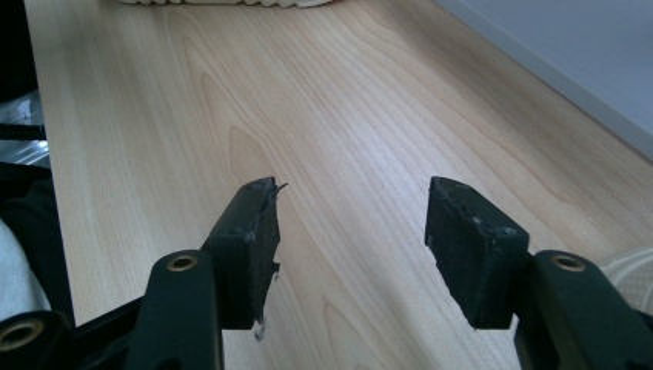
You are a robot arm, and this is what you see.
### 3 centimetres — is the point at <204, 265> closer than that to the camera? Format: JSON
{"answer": false}

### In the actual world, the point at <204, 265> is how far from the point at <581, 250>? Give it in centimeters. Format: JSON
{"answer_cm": 17.0}

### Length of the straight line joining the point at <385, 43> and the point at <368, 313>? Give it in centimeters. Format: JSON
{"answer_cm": 17.4}

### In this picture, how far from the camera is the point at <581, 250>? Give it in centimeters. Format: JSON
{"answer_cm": 15.6}

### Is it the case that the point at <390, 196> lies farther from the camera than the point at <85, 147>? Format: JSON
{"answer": false}

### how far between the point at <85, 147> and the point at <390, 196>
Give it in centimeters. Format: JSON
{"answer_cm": 21.7}

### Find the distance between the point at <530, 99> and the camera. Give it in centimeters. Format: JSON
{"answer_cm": 19.3}

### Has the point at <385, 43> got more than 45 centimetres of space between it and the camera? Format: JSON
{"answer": false}

